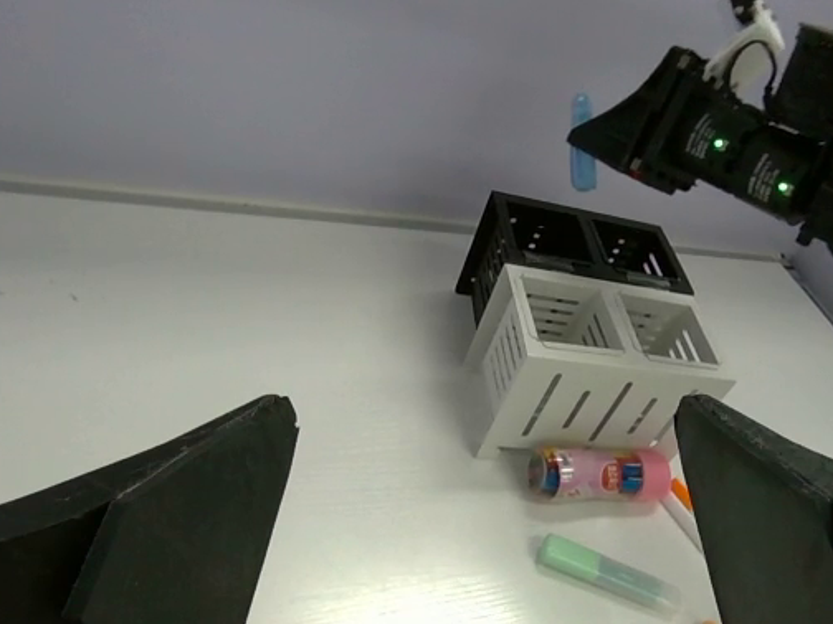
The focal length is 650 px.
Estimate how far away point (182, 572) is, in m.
0.10
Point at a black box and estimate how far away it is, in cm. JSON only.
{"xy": [571, 243], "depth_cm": 63.7}
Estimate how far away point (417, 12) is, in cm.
62.6
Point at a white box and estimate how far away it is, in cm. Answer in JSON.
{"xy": [595, 362], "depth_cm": 48.4}
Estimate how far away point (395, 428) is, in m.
0.54
